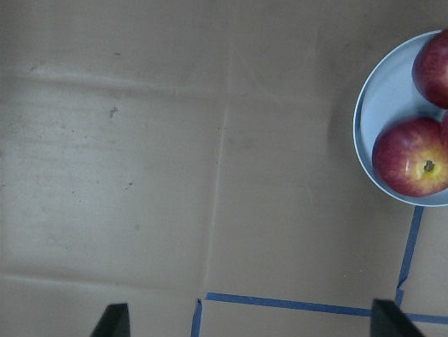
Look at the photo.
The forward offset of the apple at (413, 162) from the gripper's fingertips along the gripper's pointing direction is 21.0 cm.
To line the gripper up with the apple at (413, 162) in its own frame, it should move 16.8 cm right and 4.3 cm up.
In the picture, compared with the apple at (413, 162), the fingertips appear lower.
